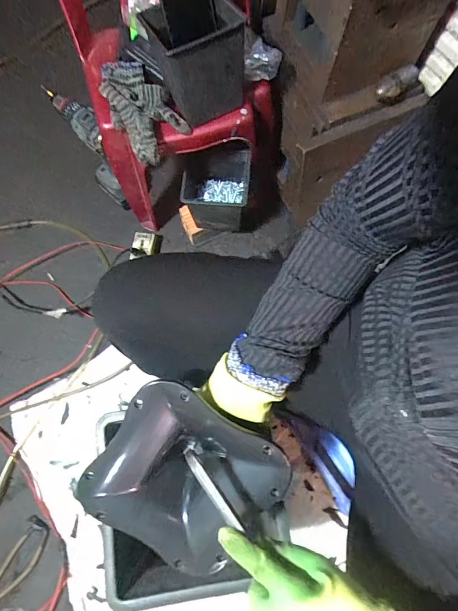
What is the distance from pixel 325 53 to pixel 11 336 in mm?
861

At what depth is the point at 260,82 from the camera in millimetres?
595

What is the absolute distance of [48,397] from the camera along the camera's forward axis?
2.611ft

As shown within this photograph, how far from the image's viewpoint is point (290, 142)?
730 mm

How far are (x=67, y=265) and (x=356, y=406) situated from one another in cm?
75.0

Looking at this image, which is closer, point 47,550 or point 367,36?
point 367,36

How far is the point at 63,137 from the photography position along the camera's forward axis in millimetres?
815

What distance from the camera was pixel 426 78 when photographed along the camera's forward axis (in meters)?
0.646

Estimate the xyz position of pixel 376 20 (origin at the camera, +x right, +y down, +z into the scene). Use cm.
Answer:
(20.6, -39.5, 49.9)

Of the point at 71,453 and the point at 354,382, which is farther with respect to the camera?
the point at 71,453

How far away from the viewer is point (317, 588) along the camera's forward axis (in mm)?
305

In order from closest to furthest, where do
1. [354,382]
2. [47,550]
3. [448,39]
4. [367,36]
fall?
[354,382] → [367,36] → [448,39] → [47,550]

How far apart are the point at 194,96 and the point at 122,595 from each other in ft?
2.380

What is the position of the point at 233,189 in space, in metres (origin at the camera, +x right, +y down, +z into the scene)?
(0.009, -0.252, 0.778)

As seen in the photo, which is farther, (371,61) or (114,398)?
(114,398)

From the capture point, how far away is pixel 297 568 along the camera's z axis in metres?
0.319

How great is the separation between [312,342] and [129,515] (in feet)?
0.907

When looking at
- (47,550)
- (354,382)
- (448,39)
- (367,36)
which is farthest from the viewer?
(47,550)

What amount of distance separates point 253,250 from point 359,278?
53.0 cm

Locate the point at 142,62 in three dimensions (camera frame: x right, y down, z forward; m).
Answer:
(-0.155, -0.434, 0.642)

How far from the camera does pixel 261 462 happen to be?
373 millimetres

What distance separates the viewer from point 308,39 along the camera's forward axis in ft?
1.891

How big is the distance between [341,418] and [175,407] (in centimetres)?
19.2
